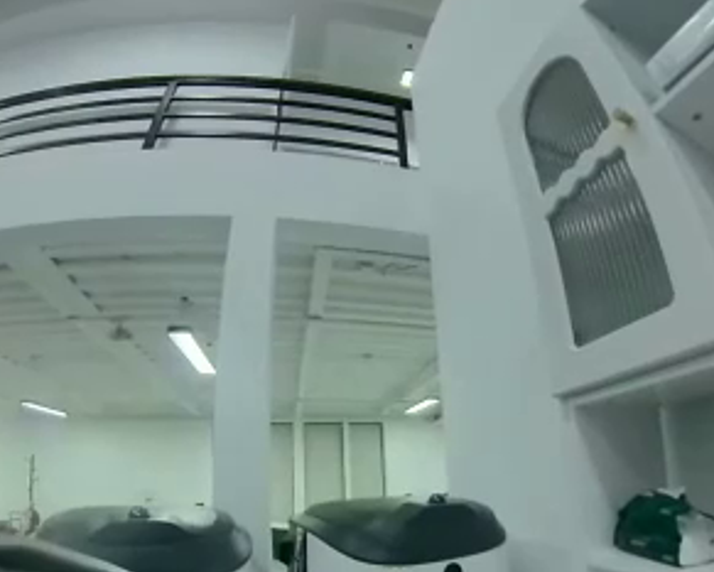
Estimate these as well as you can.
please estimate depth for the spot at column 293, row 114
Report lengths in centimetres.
254.3 cm
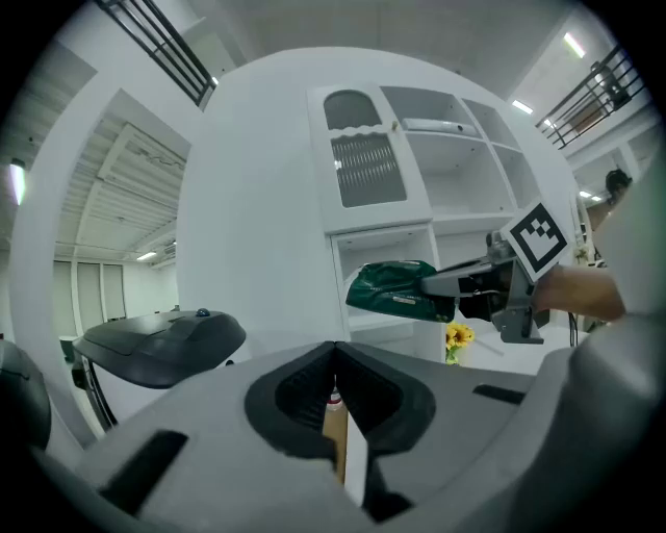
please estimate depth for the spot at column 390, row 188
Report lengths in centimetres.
38.9 cm
